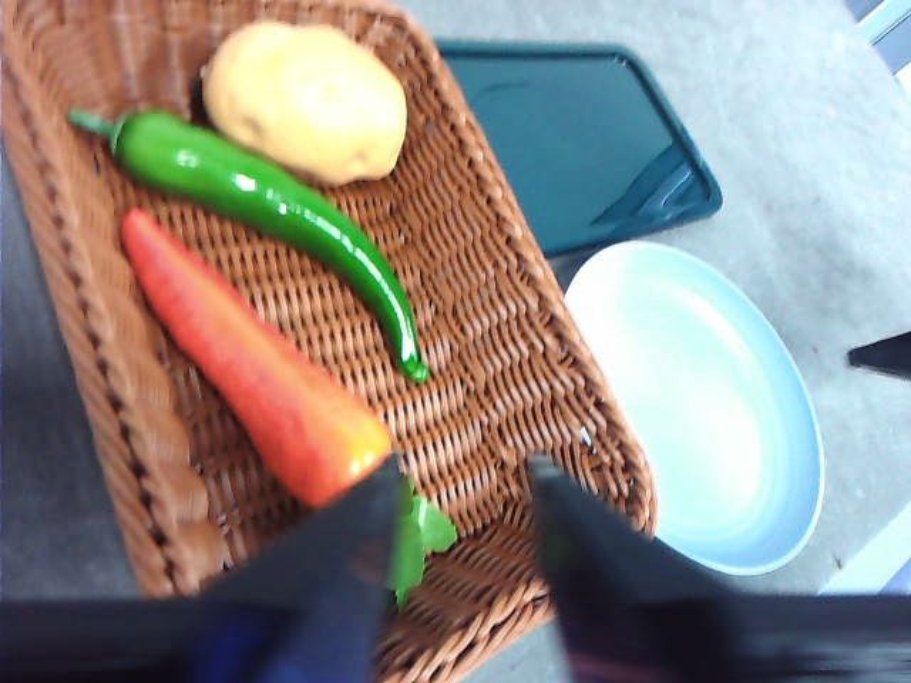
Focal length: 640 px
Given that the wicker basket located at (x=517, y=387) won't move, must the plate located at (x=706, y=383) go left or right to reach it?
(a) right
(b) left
b

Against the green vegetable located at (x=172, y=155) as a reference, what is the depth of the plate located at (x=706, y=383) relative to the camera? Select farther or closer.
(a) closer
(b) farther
b

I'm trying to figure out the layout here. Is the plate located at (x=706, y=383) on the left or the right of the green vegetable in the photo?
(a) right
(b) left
a

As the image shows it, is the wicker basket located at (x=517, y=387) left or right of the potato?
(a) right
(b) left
a

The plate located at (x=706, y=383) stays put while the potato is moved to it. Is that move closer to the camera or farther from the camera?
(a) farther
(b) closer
a

